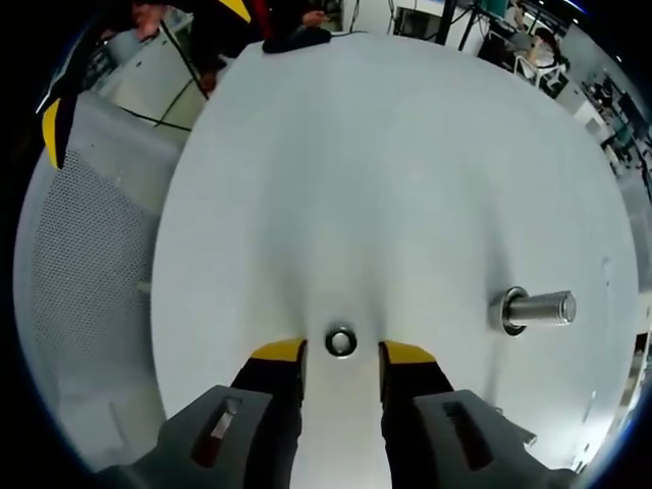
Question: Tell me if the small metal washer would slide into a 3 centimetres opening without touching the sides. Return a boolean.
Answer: True

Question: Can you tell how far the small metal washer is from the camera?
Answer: 12.2 centimetres

